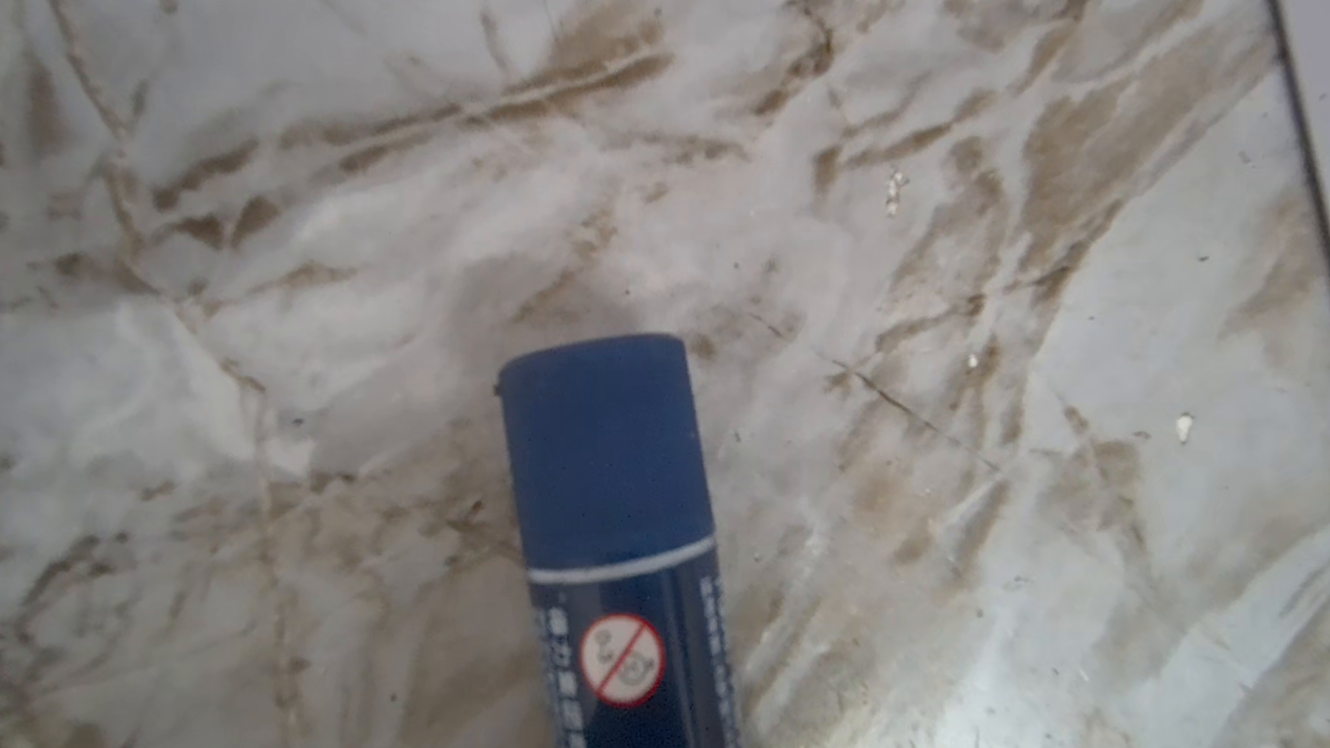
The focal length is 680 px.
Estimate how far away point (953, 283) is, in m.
0.108
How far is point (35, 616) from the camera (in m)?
0.099
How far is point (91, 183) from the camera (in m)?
0.100
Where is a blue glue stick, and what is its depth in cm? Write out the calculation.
Pixel: (605, 451)
Edges: (548, 691), (727, 662)
Size in the image = sqrt((727 - 548)**2 + (691 - 662)**2) = 181 px
Physical size ~ 2.2 cm
Distance = focal length * physical size / size in the image = 680 * 2.2 / 181 = 8.3 cm
